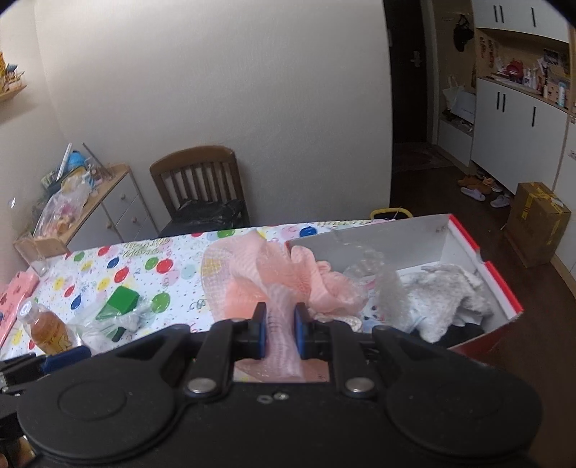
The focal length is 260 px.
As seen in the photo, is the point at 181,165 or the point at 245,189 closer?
the point at 181,165

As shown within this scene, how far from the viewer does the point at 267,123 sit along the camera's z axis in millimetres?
1087

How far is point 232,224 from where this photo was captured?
1.128 meters

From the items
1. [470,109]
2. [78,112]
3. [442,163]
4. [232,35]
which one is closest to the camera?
[232,35]

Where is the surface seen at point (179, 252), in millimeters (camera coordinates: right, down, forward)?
(-235, 15, 588)

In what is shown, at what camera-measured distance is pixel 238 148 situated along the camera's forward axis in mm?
1155

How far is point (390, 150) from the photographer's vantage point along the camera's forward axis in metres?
1.174

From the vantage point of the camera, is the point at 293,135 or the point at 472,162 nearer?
the point at 293,135

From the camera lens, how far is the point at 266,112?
3.464ft

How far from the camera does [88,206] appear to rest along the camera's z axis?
880 millimetres

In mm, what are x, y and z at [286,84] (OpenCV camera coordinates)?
(20, -673, 978)

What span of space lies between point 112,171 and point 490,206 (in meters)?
2.622

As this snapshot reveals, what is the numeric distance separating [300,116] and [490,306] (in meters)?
1.042

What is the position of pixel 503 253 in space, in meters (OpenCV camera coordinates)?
(1.450, 0.055, 1.311)

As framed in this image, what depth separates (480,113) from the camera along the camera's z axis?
1594 millimetres

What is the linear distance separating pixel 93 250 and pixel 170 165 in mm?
612

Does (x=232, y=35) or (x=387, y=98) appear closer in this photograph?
(x=232, y=35)

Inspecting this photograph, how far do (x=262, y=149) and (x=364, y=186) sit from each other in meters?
0.543

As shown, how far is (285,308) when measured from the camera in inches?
5.01

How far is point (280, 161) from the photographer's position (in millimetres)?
1206

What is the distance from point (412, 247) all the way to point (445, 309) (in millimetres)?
141

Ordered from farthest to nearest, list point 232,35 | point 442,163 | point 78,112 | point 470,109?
point 442,163 > point 470,109 > point 78,112 > point 232,35

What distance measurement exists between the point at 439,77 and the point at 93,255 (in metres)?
3.159
